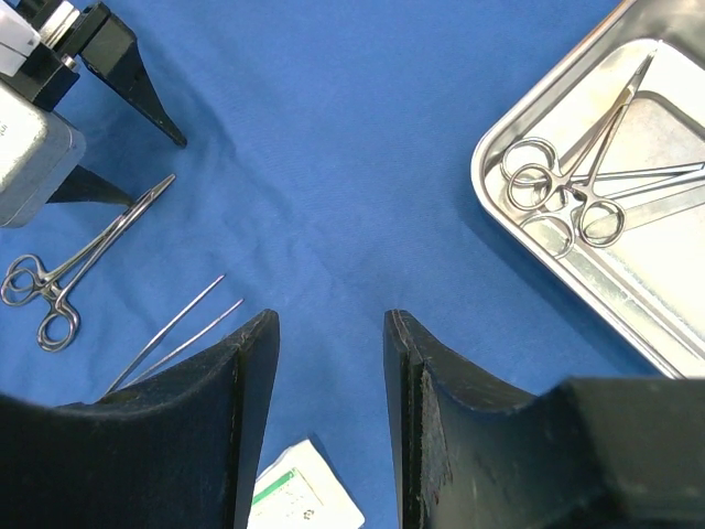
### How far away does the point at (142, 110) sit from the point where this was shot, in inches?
9.3 inches

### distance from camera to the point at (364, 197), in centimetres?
26.3 centimetres

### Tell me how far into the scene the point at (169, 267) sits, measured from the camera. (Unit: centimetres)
27.9 centimetres

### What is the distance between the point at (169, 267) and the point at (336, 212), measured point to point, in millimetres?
115 millimetres

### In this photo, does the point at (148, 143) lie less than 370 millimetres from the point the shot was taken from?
Yes

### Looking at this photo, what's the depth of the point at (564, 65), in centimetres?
21.1 centimetres

